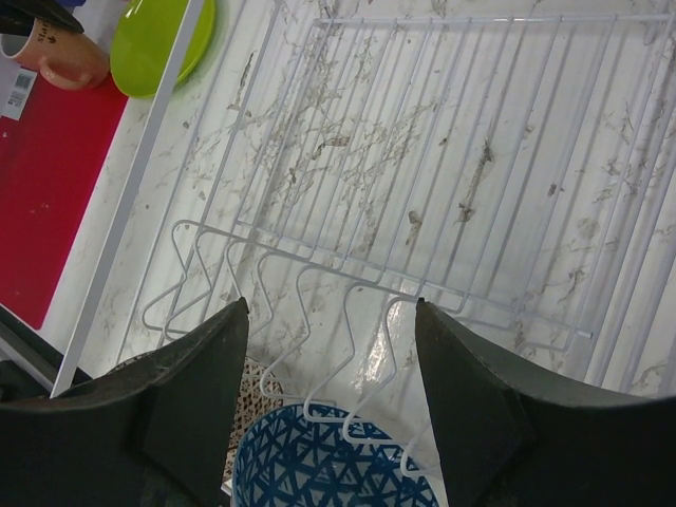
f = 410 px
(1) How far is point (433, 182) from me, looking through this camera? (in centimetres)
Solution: Looks like 30.4 centimetres.
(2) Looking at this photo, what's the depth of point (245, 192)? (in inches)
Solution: It's about 14.0 inches away.
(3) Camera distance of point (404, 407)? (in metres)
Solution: About 0.287 metres from the camera.
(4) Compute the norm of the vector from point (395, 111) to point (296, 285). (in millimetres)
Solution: They're about 160 millimetres apart.
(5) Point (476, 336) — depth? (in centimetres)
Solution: Somewhere near 10.8 centimetres.
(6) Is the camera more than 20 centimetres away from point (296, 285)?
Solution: Yes.
